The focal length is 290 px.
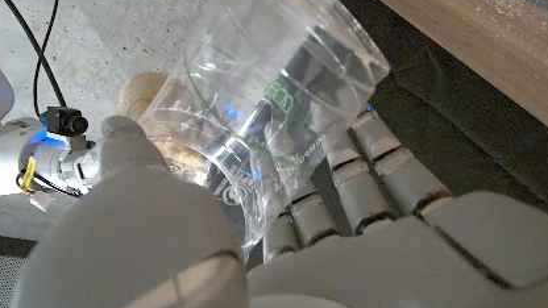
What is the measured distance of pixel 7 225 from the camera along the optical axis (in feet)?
3.809

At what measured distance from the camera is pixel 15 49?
2.677ft

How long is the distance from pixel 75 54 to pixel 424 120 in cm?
95.6

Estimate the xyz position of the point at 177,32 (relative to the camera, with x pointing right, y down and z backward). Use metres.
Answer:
(-0.306, -0.352, -0.942)

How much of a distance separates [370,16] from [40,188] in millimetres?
839

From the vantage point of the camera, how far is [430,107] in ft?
1.985

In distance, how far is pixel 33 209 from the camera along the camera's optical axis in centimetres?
115.6

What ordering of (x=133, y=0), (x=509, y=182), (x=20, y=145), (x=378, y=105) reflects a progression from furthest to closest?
1. (x=133, y=0)
2. (x=378, y=105)
3. (x=509, y=182)
4. (x=20, y=145)

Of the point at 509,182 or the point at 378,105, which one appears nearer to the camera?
the point at 509,182

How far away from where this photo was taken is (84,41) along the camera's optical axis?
34.12 inches

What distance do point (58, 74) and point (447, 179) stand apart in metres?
1.057

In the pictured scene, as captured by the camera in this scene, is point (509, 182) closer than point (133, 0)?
Yes

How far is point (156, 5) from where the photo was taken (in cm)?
88.0

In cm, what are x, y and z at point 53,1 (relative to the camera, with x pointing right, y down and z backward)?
(-57.6, -36.4, -78.5)

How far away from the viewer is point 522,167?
1.489 feet

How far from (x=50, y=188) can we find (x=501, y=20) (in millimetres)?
546

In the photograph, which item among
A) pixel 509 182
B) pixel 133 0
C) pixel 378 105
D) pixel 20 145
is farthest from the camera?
pixel 133 0

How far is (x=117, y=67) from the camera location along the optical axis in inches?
37.09

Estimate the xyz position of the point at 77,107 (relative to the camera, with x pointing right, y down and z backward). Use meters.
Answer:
(-0.642, -0.139, -0.967)

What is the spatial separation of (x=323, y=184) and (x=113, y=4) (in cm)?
74.0

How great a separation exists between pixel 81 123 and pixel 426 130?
585mm

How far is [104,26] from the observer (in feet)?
2.834

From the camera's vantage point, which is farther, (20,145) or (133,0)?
(133,0)
